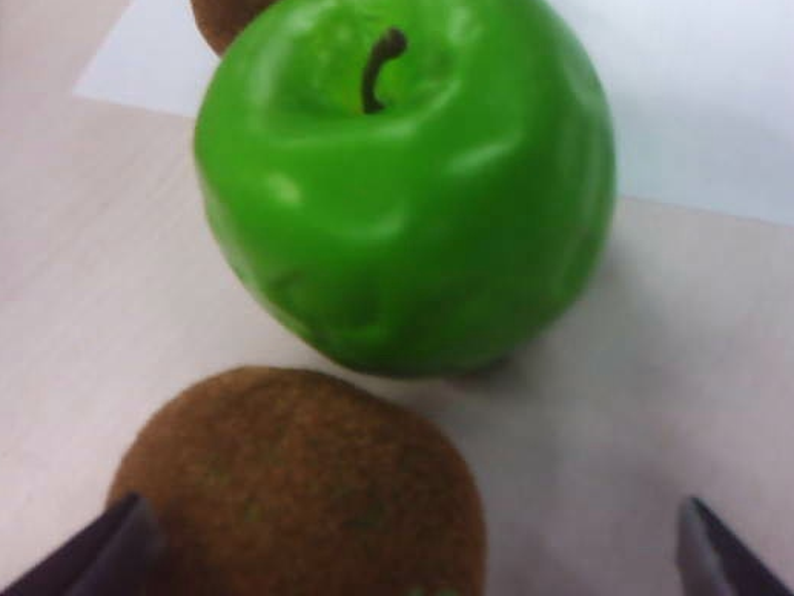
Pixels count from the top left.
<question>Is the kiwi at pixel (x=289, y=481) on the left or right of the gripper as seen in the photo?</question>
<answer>left</answer>
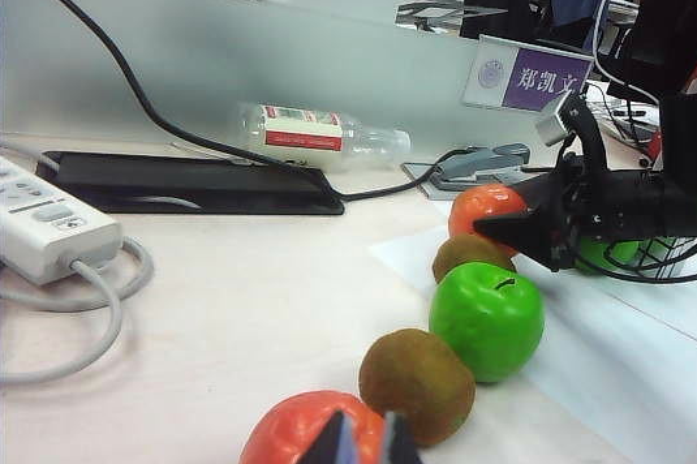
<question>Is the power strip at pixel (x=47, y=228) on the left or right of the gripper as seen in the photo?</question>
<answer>left</answer>
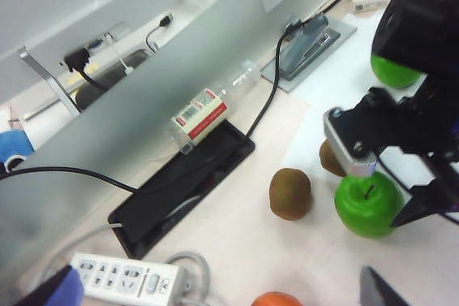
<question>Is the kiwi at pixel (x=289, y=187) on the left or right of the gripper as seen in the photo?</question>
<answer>right</answer>
